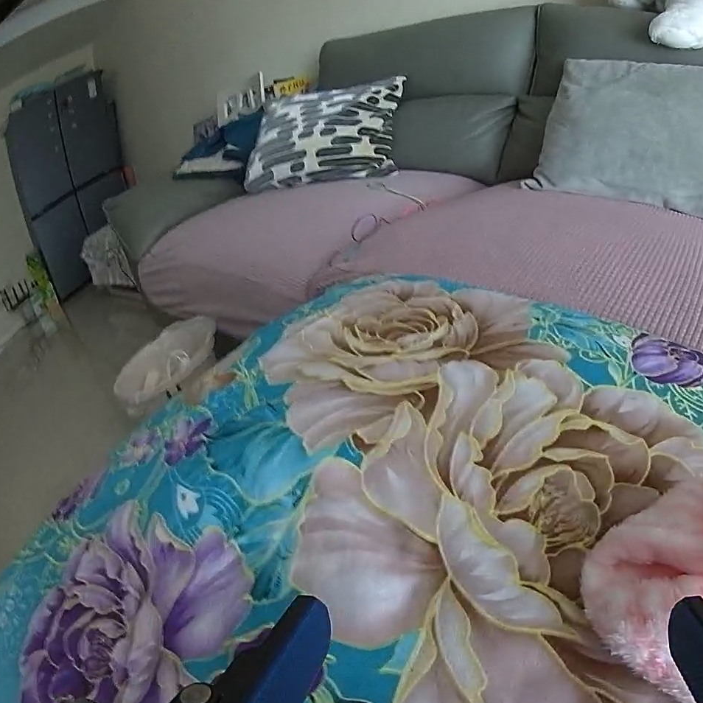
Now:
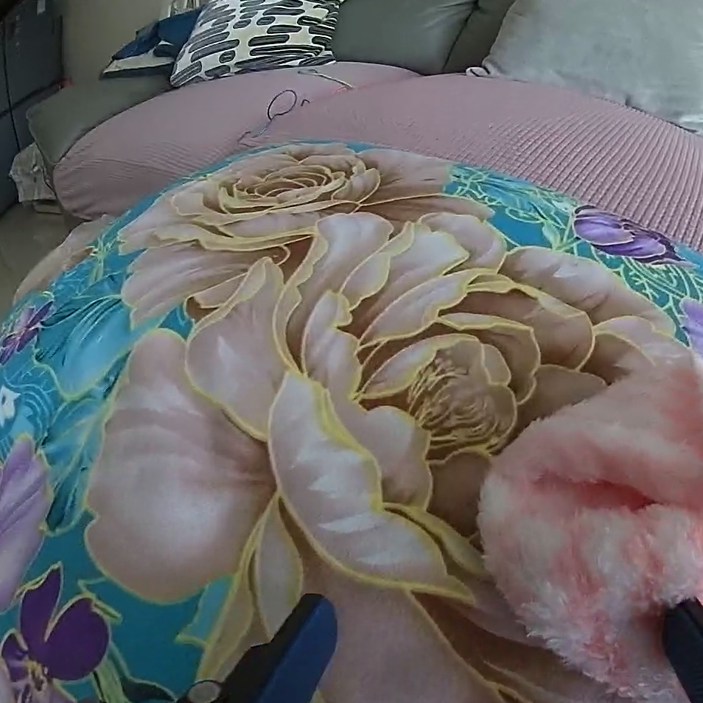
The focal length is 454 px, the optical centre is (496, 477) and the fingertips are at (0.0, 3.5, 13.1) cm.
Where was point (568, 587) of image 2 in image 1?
[633, 623]
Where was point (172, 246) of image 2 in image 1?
[319, 383]
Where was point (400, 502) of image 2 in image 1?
[531, 581]
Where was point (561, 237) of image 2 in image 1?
[622, 374]
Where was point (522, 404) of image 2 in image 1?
[603, 513]
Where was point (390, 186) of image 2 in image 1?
[487, 333]
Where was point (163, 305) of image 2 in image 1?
[331, 437]
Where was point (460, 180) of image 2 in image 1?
[540, 323]
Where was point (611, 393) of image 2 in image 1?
[660, 504]
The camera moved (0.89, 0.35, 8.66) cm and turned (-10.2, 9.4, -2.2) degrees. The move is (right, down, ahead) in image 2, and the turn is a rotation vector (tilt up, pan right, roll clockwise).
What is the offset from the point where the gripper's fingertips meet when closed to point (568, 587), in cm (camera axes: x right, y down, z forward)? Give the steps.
In image 1: (633, 623)
Lens distortion: too large to triangulate
Depth ≈ 10.7 cm
Right of the camera = (x - centre x) * depth / focal length = (568 - 496) * 10.7 / 454 = 1.7 cm
Down from the camera = (y - centre y) * depth / focal length = (587 - 477) * 10.7 / 454 = 2.6 cm
Offset = (right, down, depth) - fingertips = (1.7, 2.6, 10.7) - (0.0, 3.5, 13.1) = (1.7, -0.9, -2.4) cm
If I closed now, would that point be between the fingertips? maybe
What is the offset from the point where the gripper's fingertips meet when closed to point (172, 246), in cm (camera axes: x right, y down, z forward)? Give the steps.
In image 1: (319, 383)
Lens distortion: too large to triangulate
Depth ≈ 18.1 cm
Right of the camera ≈ -18.2 cm
Down from the camera ≈ -13.0 cm
Offset = (right, down, depth) - fingertips = (-18.2, -13.0, 18.1) - (0.0, 3.5, 13.1) = (-18.2, -16.5, 5.0) cm
If I closed now, would that point be between the fingertips? no
